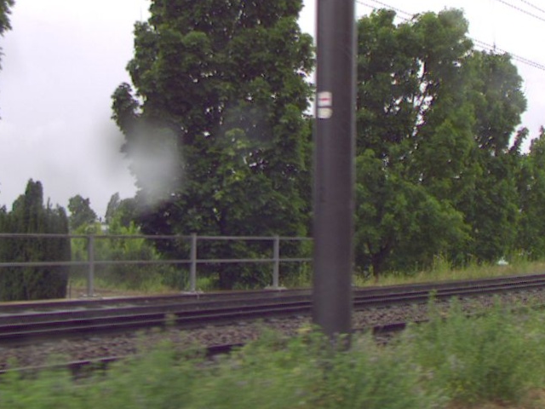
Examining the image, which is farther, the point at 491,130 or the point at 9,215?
the point at 491,130

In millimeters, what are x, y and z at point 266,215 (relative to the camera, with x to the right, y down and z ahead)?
(-171, 249, 20309)

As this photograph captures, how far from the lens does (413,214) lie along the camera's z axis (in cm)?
2729

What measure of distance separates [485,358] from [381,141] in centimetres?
2171

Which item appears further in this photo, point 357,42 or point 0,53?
point 0,53

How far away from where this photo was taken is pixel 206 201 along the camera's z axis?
20.2 m

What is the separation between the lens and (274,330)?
5307 mm

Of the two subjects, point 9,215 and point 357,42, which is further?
point 9,215

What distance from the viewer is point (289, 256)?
1846 centimetres

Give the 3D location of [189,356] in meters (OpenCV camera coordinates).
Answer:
(-0.91, 1.59, 9.13)

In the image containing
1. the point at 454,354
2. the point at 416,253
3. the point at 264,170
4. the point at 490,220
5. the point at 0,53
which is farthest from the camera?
the point at 490,220

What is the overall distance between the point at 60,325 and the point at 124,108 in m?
10.6

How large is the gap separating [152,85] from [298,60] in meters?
3.62

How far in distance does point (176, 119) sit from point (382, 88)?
30.8ft

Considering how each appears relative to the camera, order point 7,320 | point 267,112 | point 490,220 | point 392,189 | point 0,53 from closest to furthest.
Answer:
point 7,320 < point 0,53 < point 267,112 < point 392,189 < point 490,220

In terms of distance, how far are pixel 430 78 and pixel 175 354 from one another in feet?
70.5

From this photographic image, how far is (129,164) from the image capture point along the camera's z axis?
70.5ft

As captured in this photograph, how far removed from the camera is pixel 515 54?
3872 cm

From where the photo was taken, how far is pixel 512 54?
38773 mm

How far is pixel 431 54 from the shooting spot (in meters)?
28.5

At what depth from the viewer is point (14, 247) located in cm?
2755

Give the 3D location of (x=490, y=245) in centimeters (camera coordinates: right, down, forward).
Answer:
(895, 167, 3632)

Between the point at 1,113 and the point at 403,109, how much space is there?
15.6 meters
